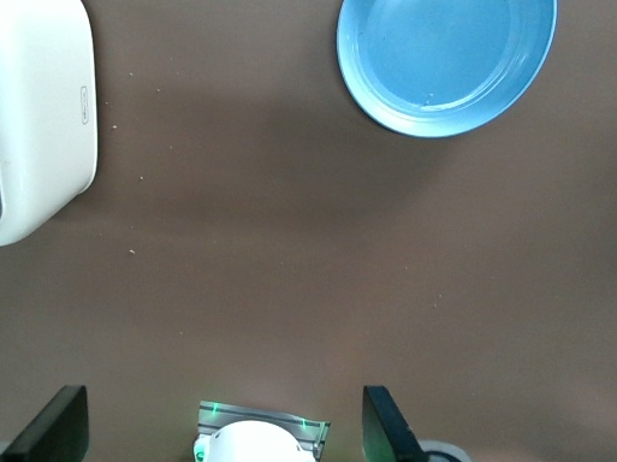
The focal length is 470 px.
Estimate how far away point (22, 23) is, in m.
0.353
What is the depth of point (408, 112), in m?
0.476
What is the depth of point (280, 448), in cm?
66.3
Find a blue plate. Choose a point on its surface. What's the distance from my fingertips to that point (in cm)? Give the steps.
Where the fingertips would meet: pixel (227, 395), depth ≈ 16.4 cm
Blue plate: pixel (449, 12), depth ≈ 44.4 cm
Ahead = object depth − fingertip depth = 44.4 − 16.4 = 28.0 cm
Right of the fingertips ≈ 19.5 cm
Down from the fingertips ≈ -26.1 cm
Distance = √(ahead² + right² + down²) = √(28.0² + 19.5² + (-26.1)²) = 43.0 cm
